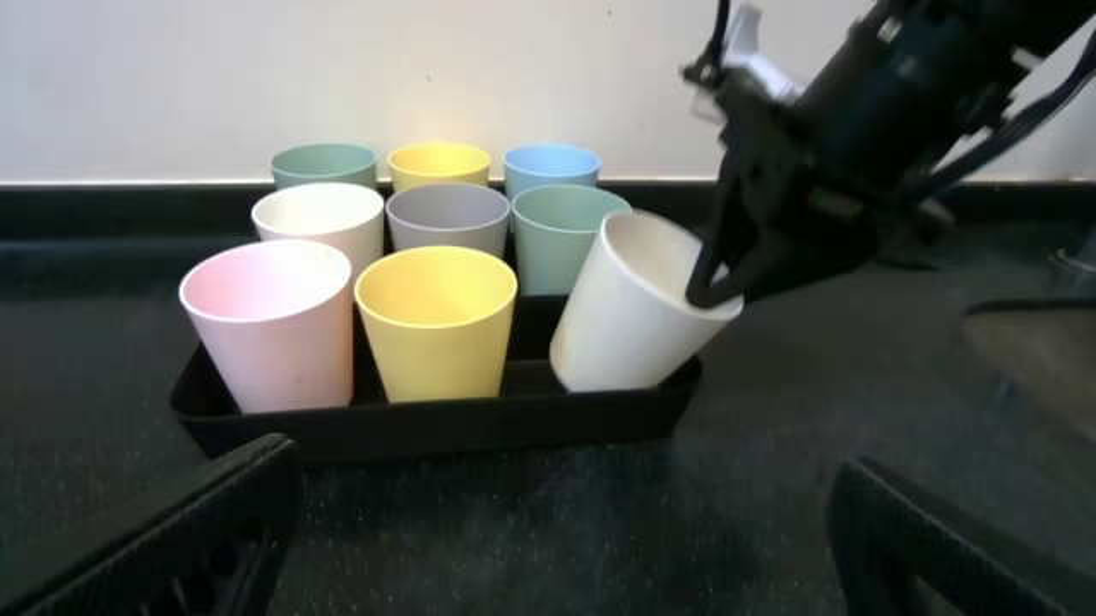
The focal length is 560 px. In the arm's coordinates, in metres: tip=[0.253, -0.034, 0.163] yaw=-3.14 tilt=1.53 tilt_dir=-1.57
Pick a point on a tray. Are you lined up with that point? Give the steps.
Tray: at (428, 426)
Going straight down, the gripper lands: below the picture
Offset right in the picture ≈ -0.056 m
Offset up in the picture ≈ 0.137 m
Picture right, in the arm's axes = (cos(yaw), sin(yaw)) = (cos(-3.14), sin(-3.14)) = (-1.000, -0.002)
Picture up, in the arm's axes = (-sin(yaw), cos(yaw)) = (0.002, -1.000)
Move = offset right × picture right + offset up × picture up = -0.056 × (-1.000, -0.002) + 0.137 × (0.002, -1.000) = (0.056, -0.137) m
Goal = tip + move = (0.253, -0.034) + (0.056, -0.137) = (0.309, -0.171) m
Distance to move = √(0.056² + (-0.137)²) = 0.148 m
Lined up (within 0.02 m)? 0.148 ≥ 0.02, so no
